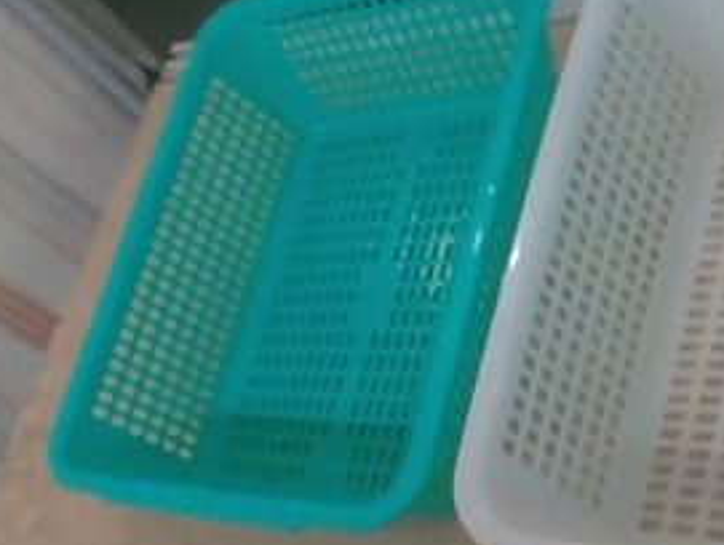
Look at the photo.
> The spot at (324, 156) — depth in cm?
76.5 cm
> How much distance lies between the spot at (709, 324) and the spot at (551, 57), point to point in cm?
16.6 cm
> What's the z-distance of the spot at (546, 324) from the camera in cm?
51.1 cm
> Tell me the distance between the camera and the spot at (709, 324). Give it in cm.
54.7 cm
